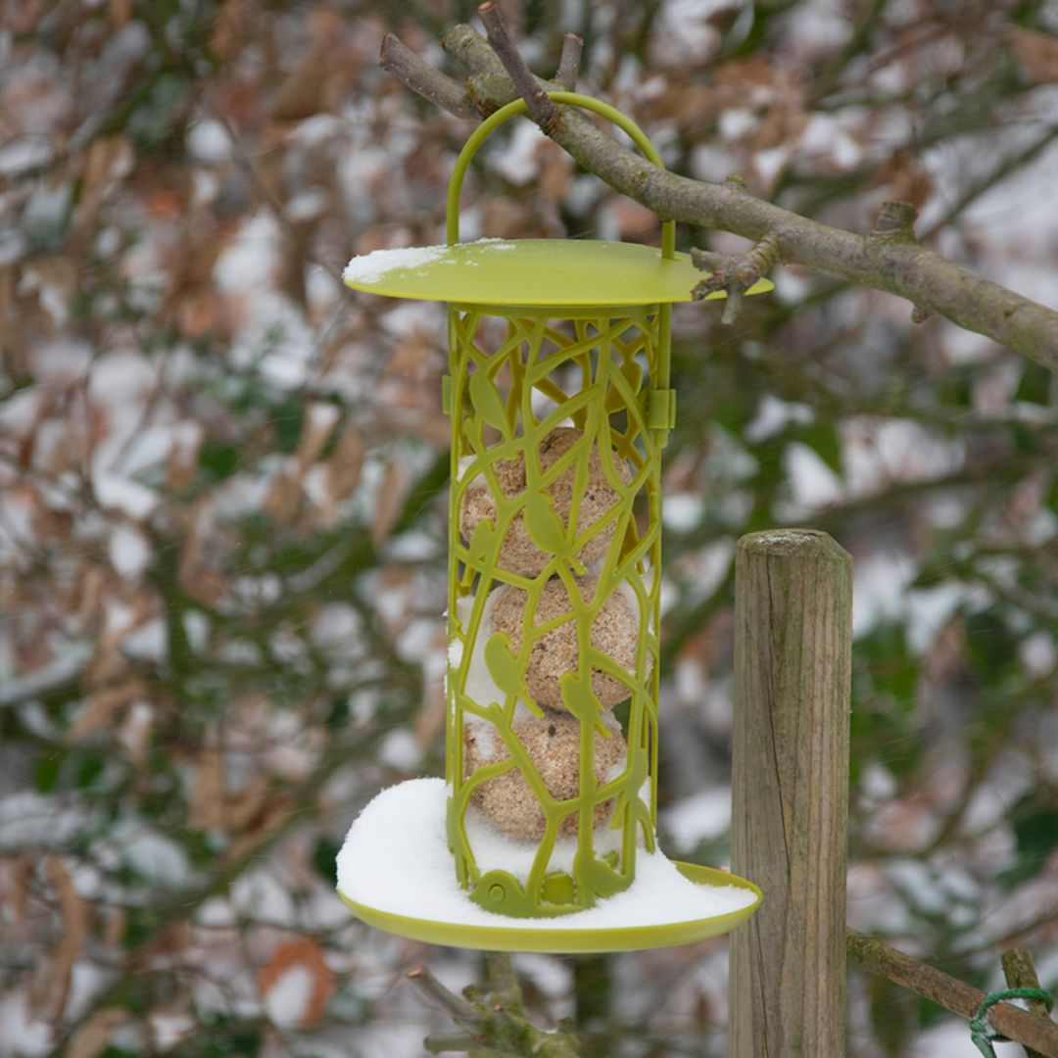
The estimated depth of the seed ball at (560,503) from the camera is 89 cm.
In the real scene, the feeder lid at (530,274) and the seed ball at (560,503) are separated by 10 cm, point to point.
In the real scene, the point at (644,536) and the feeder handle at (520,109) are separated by 18 cm, point to point.
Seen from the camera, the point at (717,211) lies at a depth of 86 cm.
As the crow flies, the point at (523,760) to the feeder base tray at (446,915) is 7 cm.
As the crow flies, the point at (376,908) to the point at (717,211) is 29 cm.
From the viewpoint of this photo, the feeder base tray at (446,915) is 86 cm away.
